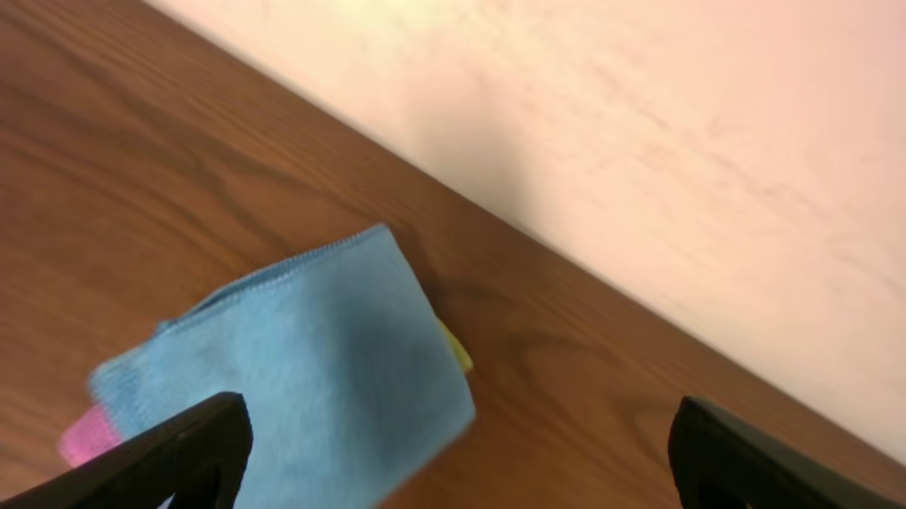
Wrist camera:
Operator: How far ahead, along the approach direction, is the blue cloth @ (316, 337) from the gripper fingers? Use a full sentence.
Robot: The gripper's remaining advance to be level with the blue cloth @ (316, 337) is 0.120 meters.
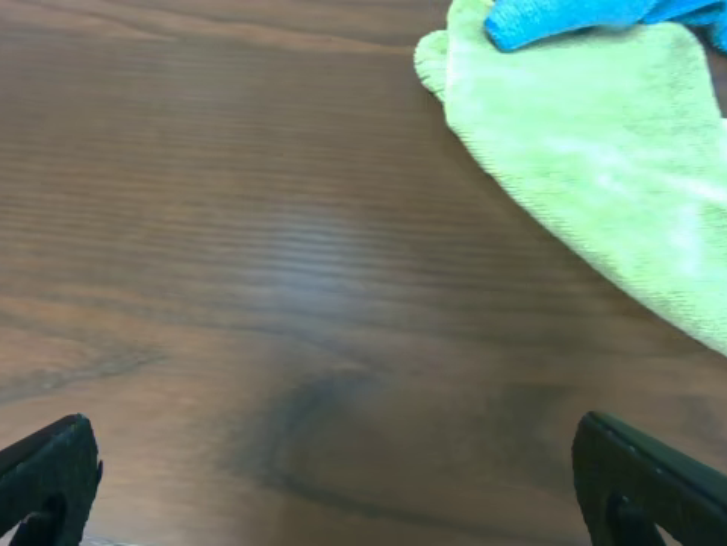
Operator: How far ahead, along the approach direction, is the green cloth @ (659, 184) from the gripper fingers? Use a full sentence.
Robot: The gripper's remaining advance to be level with the green cloth @ (659, 184) is 0.144 meters.
